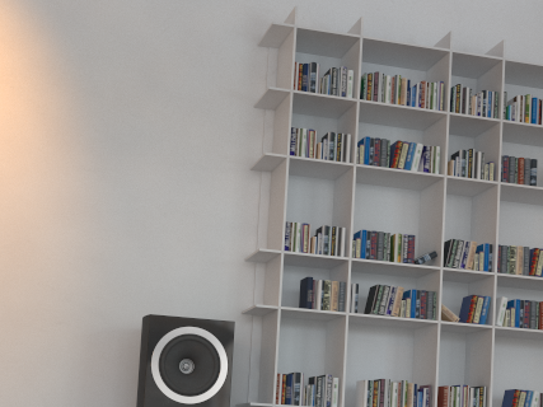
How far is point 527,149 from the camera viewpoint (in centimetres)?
434

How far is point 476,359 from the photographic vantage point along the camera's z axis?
4011 mm

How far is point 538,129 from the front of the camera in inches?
163

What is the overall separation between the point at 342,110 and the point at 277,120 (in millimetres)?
234

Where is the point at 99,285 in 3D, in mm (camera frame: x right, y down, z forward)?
(-584, 280, 3837)

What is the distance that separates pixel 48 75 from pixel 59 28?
0.56ft

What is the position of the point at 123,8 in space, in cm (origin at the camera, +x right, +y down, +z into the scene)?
(-51, -67, 406)

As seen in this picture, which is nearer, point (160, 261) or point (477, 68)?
point (160, 261)

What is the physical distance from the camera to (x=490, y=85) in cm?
421

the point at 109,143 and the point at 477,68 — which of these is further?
the point at 477,68

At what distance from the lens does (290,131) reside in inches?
152

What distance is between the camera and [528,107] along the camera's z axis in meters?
4.13

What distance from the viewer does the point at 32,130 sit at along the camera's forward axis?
3.89 metres

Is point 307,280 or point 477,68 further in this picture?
point 477,68

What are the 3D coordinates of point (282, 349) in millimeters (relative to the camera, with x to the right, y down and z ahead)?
(40, 514, 3946)

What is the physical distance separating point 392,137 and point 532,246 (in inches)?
26.6

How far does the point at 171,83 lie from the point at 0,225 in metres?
0.78

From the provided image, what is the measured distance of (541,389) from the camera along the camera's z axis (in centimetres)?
415

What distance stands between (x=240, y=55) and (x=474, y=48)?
0.91 meters

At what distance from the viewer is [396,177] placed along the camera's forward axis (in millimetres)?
4022

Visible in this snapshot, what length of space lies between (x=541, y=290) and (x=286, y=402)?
115cm
